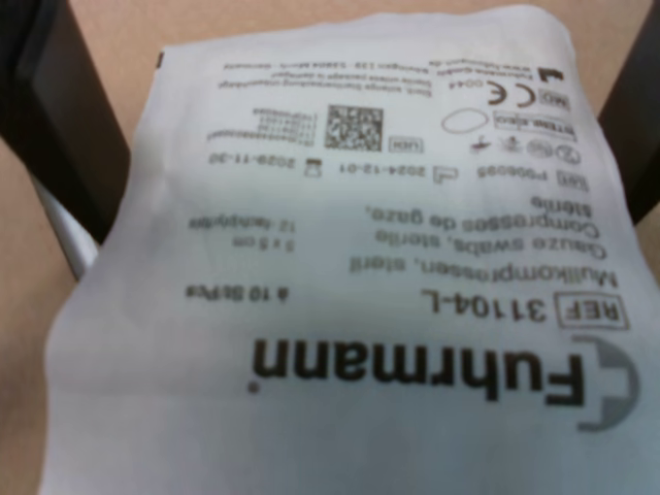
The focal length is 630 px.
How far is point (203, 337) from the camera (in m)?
0.07
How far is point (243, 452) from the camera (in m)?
0.07
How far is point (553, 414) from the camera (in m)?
0.07
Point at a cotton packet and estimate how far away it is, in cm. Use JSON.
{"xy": [351, 277], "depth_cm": 7.5}
